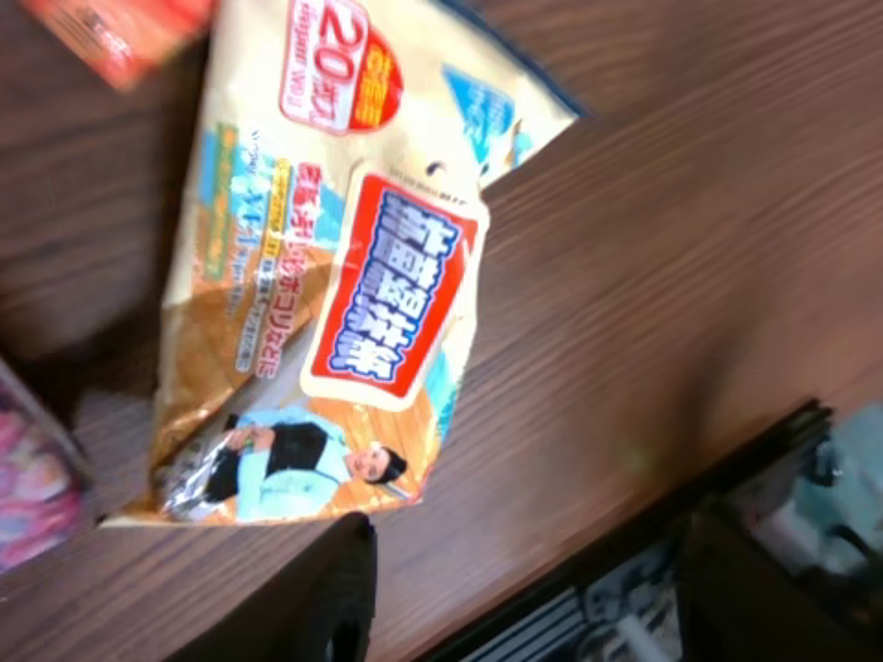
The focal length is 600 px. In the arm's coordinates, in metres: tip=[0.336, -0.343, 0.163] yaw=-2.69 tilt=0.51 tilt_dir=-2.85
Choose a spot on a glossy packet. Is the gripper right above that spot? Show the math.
Glossy packet: at (378, 107)
Spot straight below the gripper: (316, 248)
Offset right in the image ≈ 0.027 m
Offset up in the image ≈ 0.041 m
Image right, in the arm's axes = (cos(yaw), sin(yaw)) = (cos(-2.69), sin(-2.69)) = (-0.900, -0.436)
Image up, in the arm's axes = (-sin(yaw), cos(yaw)) = (0.436, -0.900)
Move = offset right · image right + offset up · image up = 0.027 · (-0.900, -0.436) + 0.041 · (0.436, -0.900) = (-0.006, -0.049) m
Target = tip + move = (0.336, -0.343) + (-0.006, -0.049) = (0.330, -0.392) m
Length of the move = √((-0.006)² + (-0.049)²) = 0.049 m
Lined up (within 0.02 m)? 0.049 ≥ 0.02, so no
